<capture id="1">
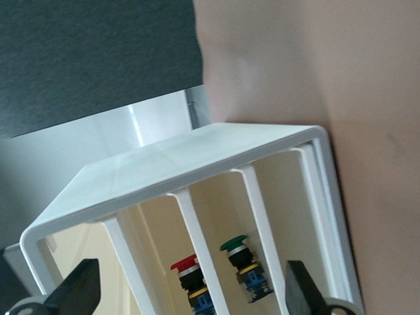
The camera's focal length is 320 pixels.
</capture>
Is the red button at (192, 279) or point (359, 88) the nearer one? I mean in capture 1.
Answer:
It looks like point (359, 88) is nearer.
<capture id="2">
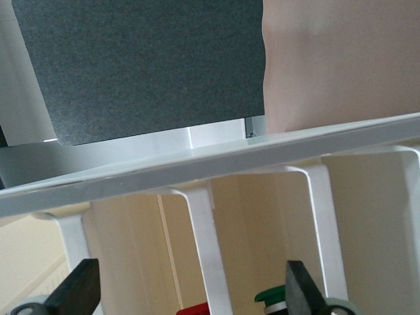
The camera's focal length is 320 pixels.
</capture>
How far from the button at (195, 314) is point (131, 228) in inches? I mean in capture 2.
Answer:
Estimated: 3.7 in.
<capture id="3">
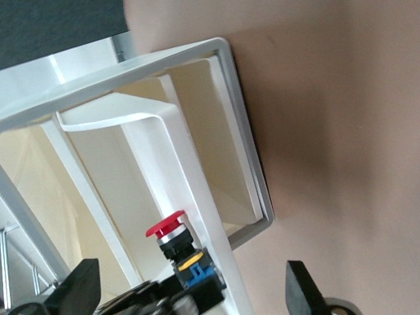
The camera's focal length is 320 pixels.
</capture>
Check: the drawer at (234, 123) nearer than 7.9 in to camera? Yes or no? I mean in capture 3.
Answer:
no
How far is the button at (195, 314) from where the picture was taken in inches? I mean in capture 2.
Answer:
Estimated at 9.6 in.
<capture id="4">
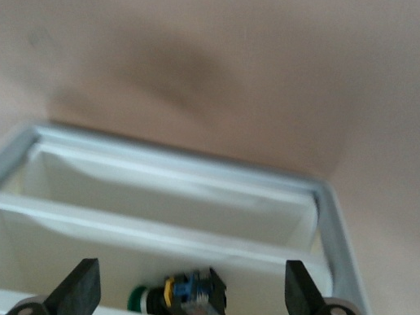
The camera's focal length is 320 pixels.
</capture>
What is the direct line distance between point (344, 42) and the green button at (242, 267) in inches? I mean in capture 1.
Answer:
Estimated: 10.8 in.
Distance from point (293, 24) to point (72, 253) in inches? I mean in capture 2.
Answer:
Close to 14.7 in.
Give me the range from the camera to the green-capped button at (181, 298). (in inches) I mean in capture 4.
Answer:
Maybe 9.9 in.
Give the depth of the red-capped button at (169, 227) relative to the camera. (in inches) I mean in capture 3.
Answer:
Roughly 10.7 in.
